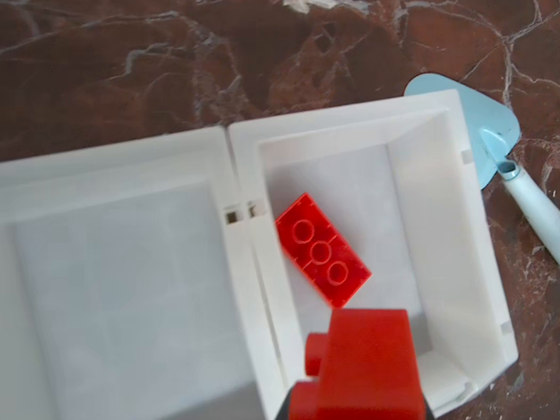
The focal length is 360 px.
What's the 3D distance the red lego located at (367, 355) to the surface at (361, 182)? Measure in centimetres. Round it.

~18 cm.

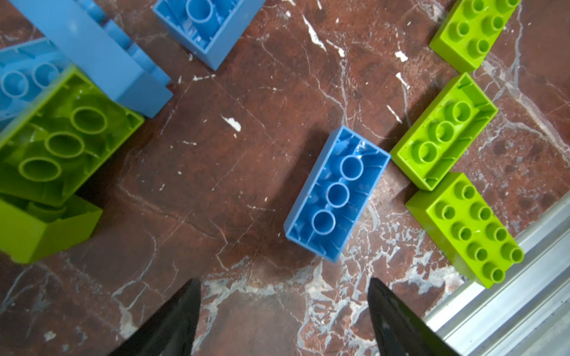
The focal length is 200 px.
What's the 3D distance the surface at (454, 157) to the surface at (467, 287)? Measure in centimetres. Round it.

~9 cm.

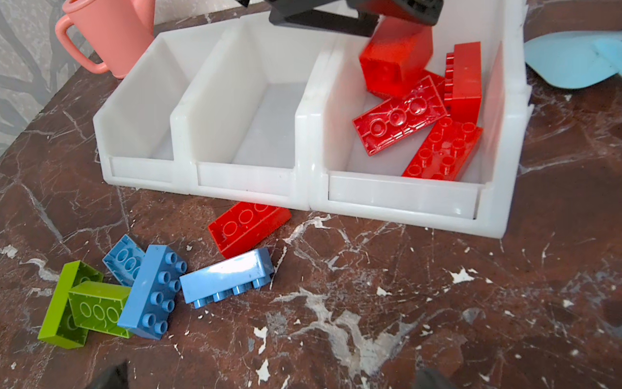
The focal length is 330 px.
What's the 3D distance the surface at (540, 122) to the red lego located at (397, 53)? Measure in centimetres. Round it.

~12 cm.

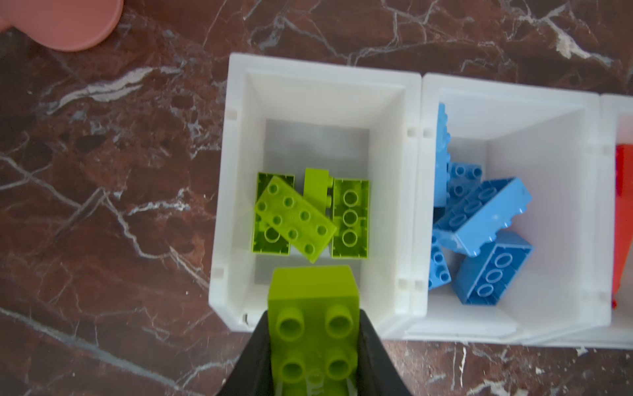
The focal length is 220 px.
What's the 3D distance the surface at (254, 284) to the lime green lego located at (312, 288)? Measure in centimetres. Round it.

~15 cm.

